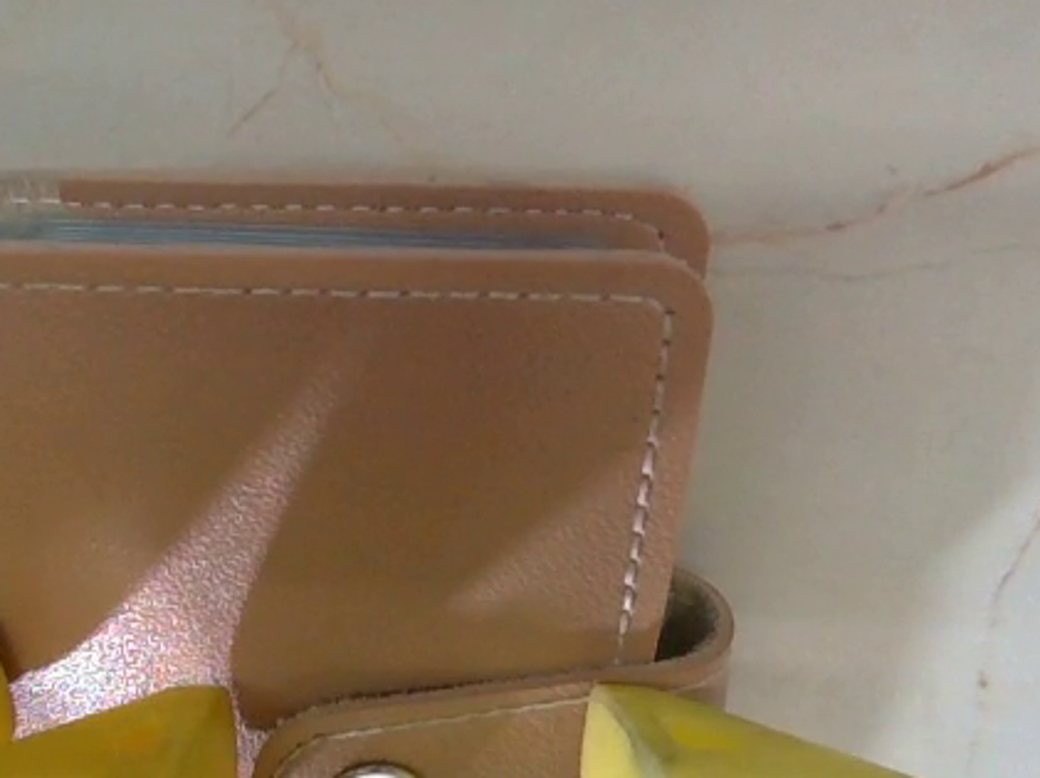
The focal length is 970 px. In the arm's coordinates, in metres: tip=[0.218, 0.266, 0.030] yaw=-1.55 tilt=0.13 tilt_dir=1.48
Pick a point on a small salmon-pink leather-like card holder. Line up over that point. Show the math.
Small salmon-pink leather-like card holder: pixel (332, 450)
Spot straight below the gripper: (414, 734)
Offset right in the image ≈ -0.007 m
Offset up in the image ≈ 0.031 m
Image right, in the arm's axes = (cos(yaw), sin(yaw)) = (cos(-1.55), sin(-1.55)) = (0.021, -1.000)
Image up, in the arm's axes = (-sin(yaw), cos(yaw)) = (1.000, 0.021)
Move = offset right × image right + offset up × image up = -0.007 × (0.021, -1.000) + 0.031 × (1.000, 0.021) = (0.031, 0.008) m
Goal = tip + move = (0.218, 0.266) + (0.031, 0.008) = (0.249, 0.274) m
Distance to move = √(0.031² + 0.008²) = 0.032 m
Lined up before the move (within 0.02 m)? 0.032 ≥ 0.02, so no
